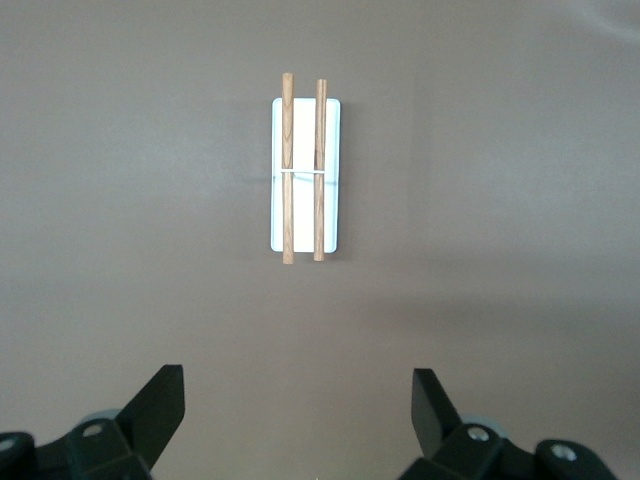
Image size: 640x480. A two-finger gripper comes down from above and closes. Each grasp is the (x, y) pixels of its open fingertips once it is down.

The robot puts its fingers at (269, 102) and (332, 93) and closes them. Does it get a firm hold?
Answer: No

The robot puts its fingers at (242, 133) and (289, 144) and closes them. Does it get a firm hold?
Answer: No

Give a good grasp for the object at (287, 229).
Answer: [[274, 163], [305, 160]]

